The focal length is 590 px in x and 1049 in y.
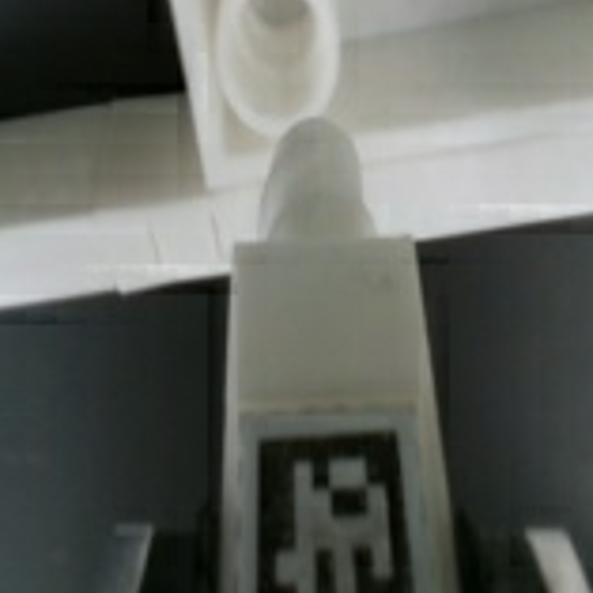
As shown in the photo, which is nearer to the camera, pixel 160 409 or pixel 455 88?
pixel 455 88

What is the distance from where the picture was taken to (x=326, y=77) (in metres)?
0.167

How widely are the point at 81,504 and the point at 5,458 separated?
0.039m

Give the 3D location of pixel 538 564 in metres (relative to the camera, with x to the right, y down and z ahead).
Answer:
(0.030, 0.019, 0.075)

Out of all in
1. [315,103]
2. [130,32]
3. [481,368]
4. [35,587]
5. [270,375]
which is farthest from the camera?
[35,587]

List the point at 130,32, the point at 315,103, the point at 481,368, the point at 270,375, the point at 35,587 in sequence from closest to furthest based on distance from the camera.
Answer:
the point at 270,375 → the point at 315,103 → the point at 130,32 → the point at 481,368 → the point at 35,587

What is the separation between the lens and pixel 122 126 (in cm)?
19.8

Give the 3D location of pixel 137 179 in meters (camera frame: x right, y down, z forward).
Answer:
(-0.050, -0.021, 0.189)

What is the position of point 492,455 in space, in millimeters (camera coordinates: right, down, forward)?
(99, 45, 302)

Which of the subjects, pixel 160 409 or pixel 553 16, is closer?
pixel 553 16

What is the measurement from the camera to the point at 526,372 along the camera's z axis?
0.897 ft

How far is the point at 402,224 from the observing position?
0.189m

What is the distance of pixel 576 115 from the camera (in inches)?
6.75

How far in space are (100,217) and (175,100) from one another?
3.4cm

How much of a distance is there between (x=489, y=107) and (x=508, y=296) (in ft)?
0.298

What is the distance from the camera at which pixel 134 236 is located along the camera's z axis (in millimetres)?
190

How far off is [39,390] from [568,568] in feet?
0.816

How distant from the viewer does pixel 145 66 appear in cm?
19.6

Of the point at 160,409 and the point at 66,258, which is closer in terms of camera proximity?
the point at 66,258

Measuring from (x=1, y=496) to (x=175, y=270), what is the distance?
0.562ft

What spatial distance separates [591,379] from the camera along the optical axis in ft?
0.906

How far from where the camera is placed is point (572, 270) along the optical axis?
0.800 feet

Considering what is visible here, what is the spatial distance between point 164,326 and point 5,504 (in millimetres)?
123
